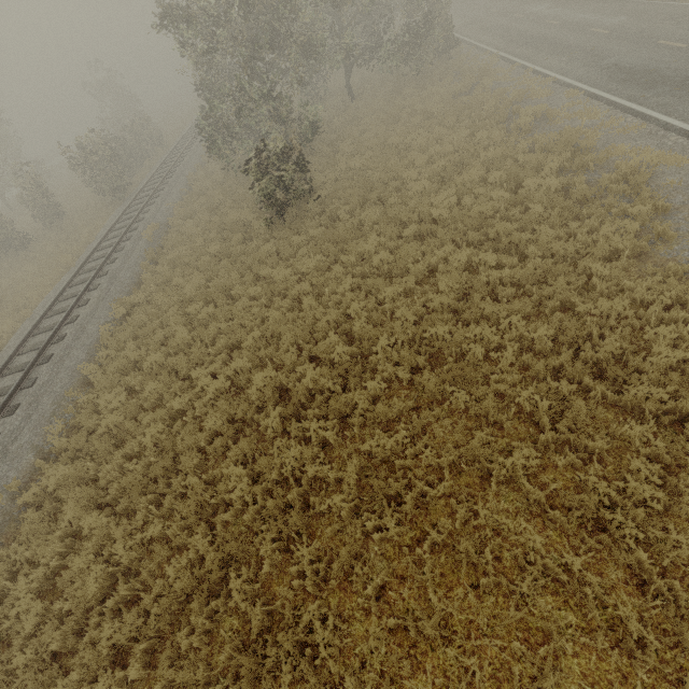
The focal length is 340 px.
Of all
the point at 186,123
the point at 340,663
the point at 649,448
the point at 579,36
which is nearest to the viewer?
the point at 340,663

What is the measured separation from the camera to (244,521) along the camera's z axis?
674cm

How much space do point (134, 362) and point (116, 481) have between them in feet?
14.3

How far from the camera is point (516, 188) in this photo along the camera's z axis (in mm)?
11164

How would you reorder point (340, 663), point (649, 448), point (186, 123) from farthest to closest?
point (186, 123) → point (649, 448) → point (340, 663)

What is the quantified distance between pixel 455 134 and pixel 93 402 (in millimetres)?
17324

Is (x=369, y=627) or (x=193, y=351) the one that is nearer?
(x=369, y=627)

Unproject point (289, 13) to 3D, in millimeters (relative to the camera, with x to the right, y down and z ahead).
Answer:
(-2285, -13641, 14195)

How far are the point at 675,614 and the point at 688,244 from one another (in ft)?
24.1

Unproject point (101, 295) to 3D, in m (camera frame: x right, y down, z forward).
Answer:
(-10.07, -2.03, 14.29)

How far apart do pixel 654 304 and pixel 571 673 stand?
21.5 feet

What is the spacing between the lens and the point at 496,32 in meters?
23.1

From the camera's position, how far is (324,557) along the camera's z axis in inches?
232

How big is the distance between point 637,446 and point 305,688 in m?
6.19

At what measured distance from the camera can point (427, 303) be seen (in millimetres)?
8289

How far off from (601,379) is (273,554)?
6753 mm

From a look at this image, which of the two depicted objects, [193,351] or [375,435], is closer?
[375,435]

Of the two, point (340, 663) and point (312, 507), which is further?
point (312, 507)

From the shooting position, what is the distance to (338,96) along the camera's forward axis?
24016 mm

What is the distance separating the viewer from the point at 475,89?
17.0 meters

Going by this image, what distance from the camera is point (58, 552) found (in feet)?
24.1

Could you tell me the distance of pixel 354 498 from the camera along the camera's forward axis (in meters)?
6.26
